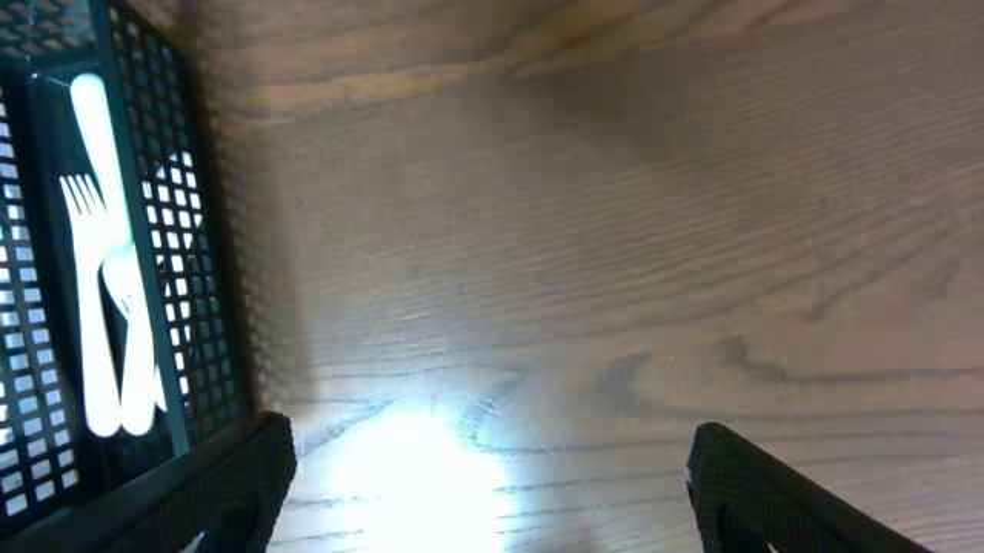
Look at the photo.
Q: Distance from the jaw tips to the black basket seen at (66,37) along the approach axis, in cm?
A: 25 centimetres
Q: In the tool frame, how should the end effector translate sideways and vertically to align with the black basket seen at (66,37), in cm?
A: 25 centimetres left, 8 centimetres up
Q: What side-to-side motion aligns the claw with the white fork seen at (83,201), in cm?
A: 24 centimetres left
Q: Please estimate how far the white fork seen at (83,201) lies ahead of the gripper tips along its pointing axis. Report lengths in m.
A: 0.21 metres
